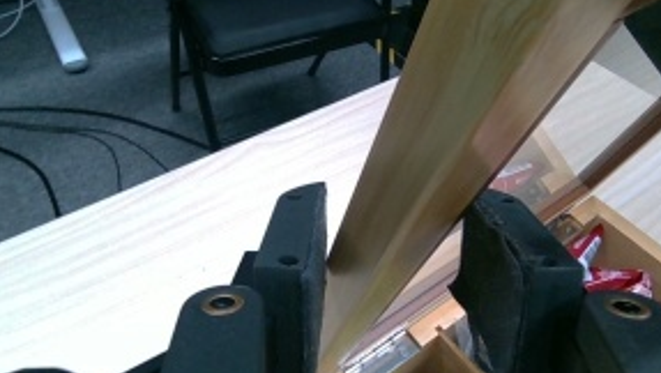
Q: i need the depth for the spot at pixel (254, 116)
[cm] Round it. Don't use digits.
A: One hundred forty-two centimetres
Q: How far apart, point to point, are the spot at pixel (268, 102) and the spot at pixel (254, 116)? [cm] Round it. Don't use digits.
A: Seven centimetres
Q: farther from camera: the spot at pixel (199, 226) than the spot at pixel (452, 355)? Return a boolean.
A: True
